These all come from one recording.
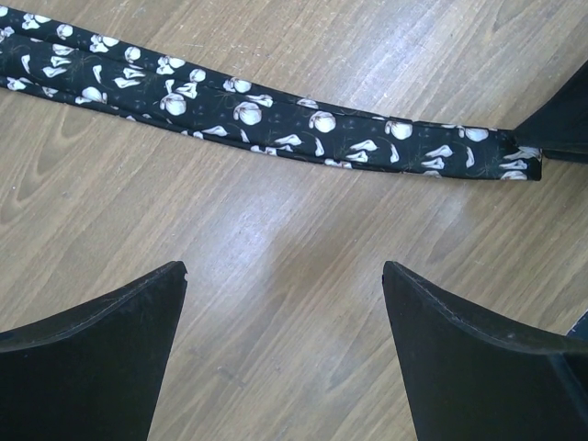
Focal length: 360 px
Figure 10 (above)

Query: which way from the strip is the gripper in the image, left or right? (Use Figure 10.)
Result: right
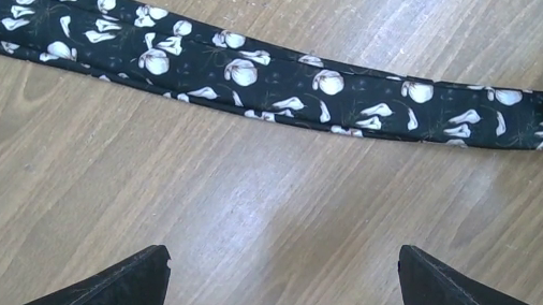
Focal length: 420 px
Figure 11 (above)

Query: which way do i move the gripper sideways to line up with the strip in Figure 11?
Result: left
